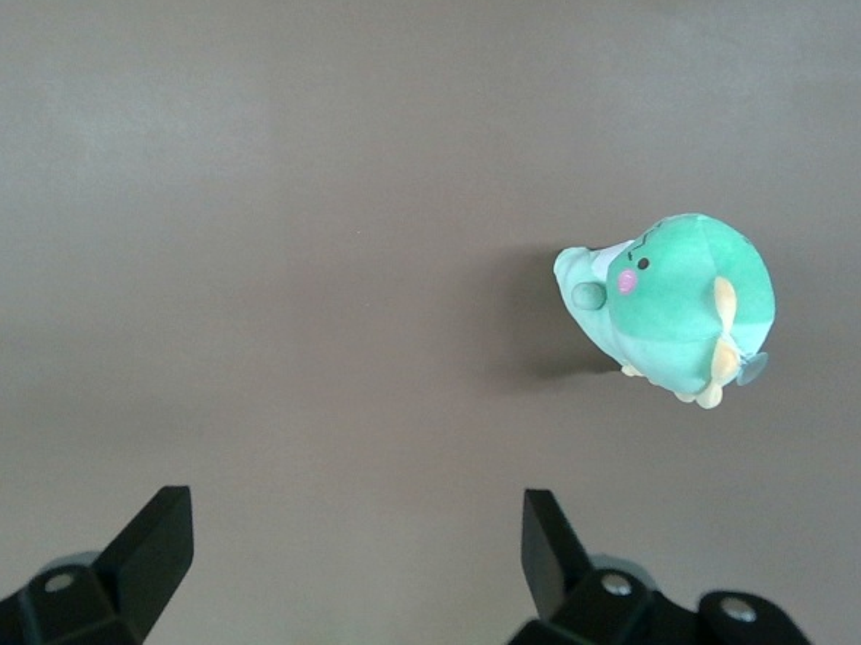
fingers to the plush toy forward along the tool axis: 0.201 metres
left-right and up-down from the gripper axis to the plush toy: 0.191 metres to the right; 0.034 metres up
